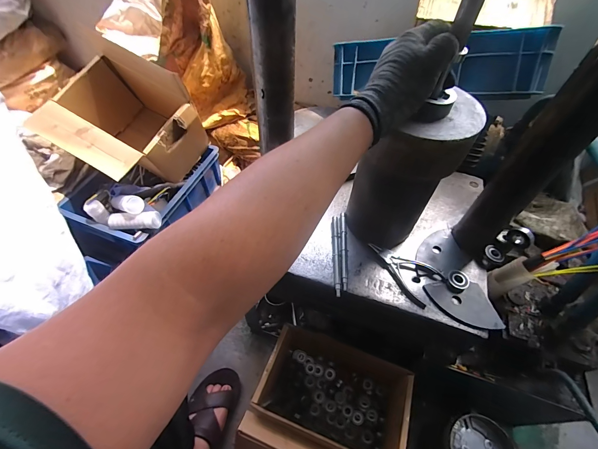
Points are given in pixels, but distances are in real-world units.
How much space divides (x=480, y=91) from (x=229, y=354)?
923 millimetres

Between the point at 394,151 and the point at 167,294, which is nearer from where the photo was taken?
the point at 167,294

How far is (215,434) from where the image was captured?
2.320 feet

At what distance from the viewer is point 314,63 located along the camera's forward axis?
3.331ft

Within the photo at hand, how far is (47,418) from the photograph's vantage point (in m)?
0.133

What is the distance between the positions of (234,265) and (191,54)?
102.1cm

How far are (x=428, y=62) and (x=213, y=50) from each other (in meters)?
0.848

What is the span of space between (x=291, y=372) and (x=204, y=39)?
100.5cm

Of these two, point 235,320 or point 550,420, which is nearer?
point 235,320

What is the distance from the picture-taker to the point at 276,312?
2.923 feet

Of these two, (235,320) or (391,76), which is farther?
(391,76)

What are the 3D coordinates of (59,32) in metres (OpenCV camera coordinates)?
(-1.038, -0.831, 1.268)

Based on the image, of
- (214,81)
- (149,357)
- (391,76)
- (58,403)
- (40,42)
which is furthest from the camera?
(40,42)

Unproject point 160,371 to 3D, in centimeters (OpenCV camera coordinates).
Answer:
(-7.8, 8.3, 16.5)

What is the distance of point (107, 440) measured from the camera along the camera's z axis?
143 mm

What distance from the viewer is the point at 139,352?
15.8 centimetres

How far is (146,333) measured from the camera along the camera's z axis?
16.2cm

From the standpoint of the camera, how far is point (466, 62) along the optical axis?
0.609m

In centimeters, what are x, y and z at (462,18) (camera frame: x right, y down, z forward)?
(17.1, -21.5, 30.6)

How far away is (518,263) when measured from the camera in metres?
0.546

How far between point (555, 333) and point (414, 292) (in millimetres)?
280

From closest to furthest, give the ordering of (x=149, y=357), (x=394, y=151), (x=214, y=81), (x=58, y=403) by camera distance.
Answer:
(x=58, y=403)
(x=149, y=357)
(x=394, y=151)
(x=214, y=81)

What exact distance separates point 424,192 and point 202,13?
2.726ft
